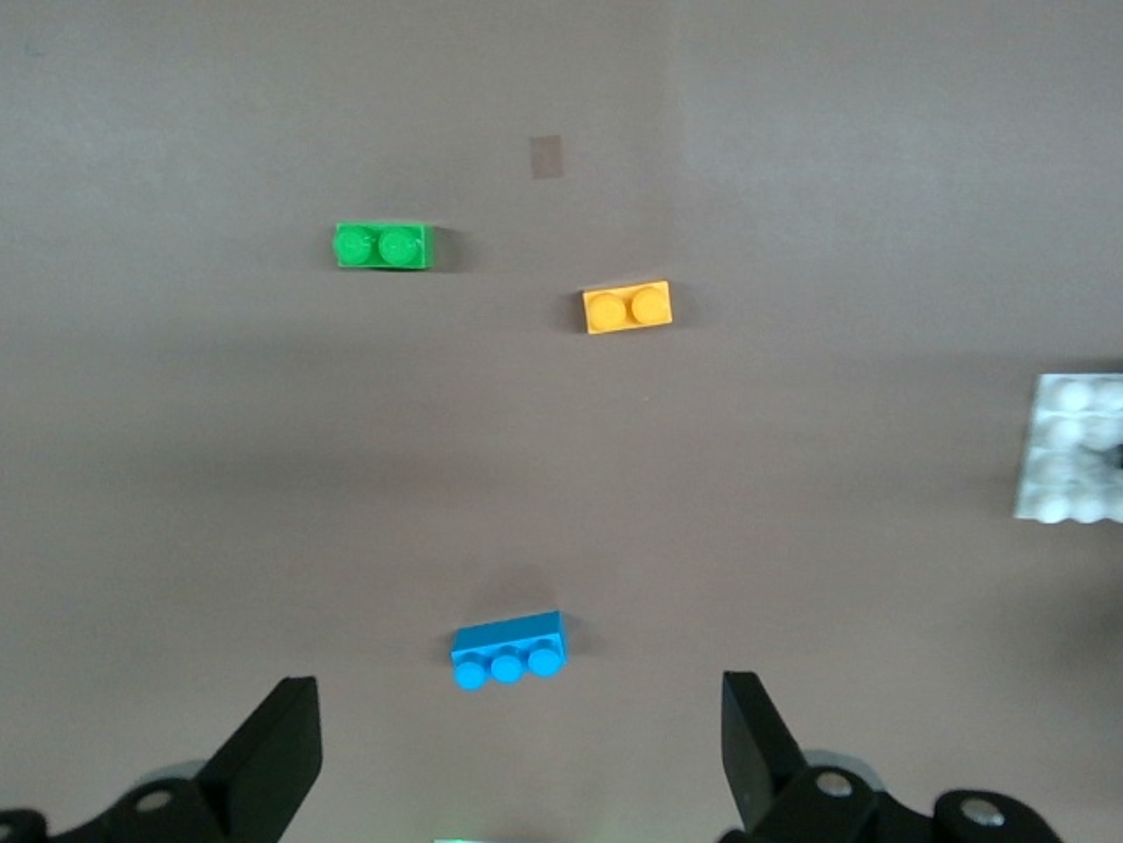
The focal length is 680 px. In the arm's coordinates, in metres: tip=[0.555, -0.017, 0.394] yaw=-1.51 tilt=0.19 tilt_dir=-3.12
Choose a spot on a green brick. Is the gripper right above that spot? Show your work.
Green brick: pixel (364, 244)
Where the gripper would land: (557, 370)
Gap right in the picture: about -0.131 m
Gap up in the picture: about 0.102 m
Picture right, in the arm's axes = (cos(yaw), sin(yaw)) = (cos(-1.51), sin(-1.51)) = (0.061, -0.998)
Picture up, in the arm's axes = (-sin(yaw), cos(yaw)) = (0.998, 0.061)
Move = gap right * picture right + gap up * picture up = -0.131 * (0.061, -0.998) + 0.102 * (0.998, 0.061) = (0.094, 0.137) m
Goal = tip + move = (0.555, -0.017) + (0.094, 0.137) = (0.649, 0.120) m
Length of the move = sqrt(0.094^2 + 0.137^2) = 0.166 m
Lined up (within 0.02 m)? 0.166 >= 0.02, so no
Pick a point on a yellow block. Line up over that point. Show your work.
Yellow block: pixel (641, 306)
Where the gripper would land: (557, 370)
Gap right in the picture: about 0.063 m
Gap up in the picture: about 0.054 m
Picture right, in the arm's axes = (cos(yaw), sin(yaw)) = (cos(-1.51), sin(-1.51)) = (0.061, -0.998)
Picture up, in the arm's axes = (-sin(yaw), cos(yaw)) = (0.998, 0.061)
Move = gap right * picture right + gap up * picture up = 0.063 * (0.061, -0.998) + 0.054 * (0.998, 0.061) = (0.058, -0.060) m
Goal = tip + move = (0.555, -0.017) + (0.058, -0.060) = (0.613, -0.077) m
Length of the move = sqrt(0.058^2 + (-0.060)^2) = 0.083 m
Lined up to begin with (within 0.02 m)? 0.083 >= 0.02, so no
